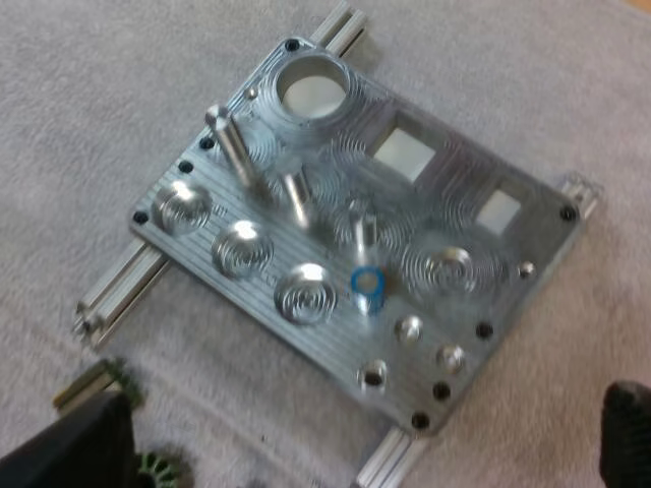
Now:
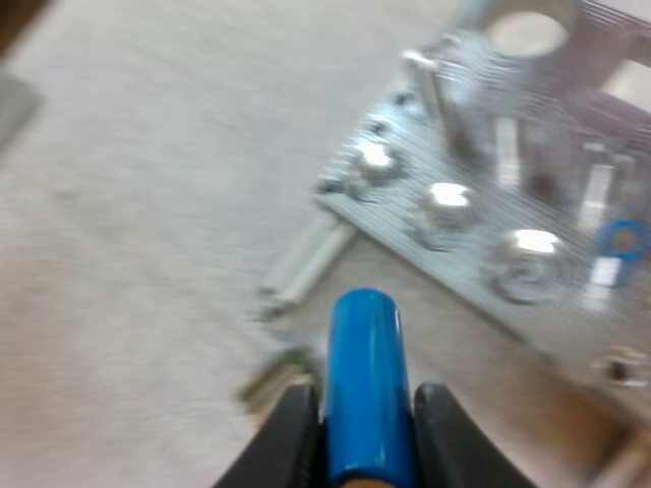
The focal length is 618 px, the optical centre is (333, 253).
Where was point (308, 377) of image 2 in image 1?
[119, 386]
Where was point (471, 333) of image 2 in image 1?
[266, 344]
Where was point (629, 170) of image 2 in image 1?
[384, 220]
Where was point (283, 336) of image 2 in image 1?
[101, 348]
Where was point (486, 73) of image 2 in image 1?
[278, 129]
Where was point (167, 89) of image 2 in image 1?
out of view
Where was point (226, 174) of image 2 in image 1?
[46, 192]
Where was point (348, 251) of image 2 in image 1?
[162, 272]
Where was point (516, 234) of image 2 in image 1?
[301, 268]
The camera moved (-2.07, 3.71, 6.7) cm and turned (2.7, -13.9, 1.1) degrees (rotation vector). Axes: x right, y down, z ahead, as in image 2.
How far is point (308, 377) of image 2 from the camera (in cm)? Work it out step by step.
In image 1: (119, 386)
Lens distortion: small
With the camera's turn undone = (119, 386) rotated by (-2.7, 13.9, -1.1) degrees = (278, 412)
Disparity in y = 412 - 377 = 35 px
Pixels from centre = 412 - 253 = 159 px
Depth = (focal length · move down - pixels from centre · move ahead) / disparity = (618 · 3.71 - 159 · 6.7) / 35 = (2292.78 - 1065.3) / 35 = 1227.48 / 35 = 35.1 cm
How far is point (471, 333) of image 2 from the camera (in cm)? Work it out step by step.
In image 1: (266, 344)
Lens distortion: small
With the camera's turn undone = (266, 344) rotated by (-2.7, 13.9, -1.1) degrees = (419, 374)
Disparity in x = 419 - 471 = -52 px
Pixels from centre = 419 - 333 = 86 px
Depth = (focal length · move right - pixels from centre · move ahead) / disparity = (618 · (-2.07) - 86 · 6.7) / (-52) = (-1279.26 - 576.2) / (-52) = -1855.46 / (-52) = 35.7 cm
